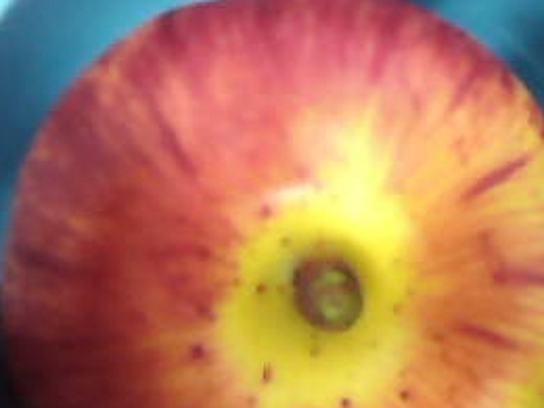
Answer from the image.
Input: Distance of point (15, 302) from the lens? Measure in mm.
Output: 103 millimetres
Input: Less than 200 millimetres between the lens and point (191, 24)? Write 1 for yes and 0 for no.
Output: 1
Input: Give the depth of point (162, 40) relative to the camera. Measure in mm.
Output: 101 millimetres
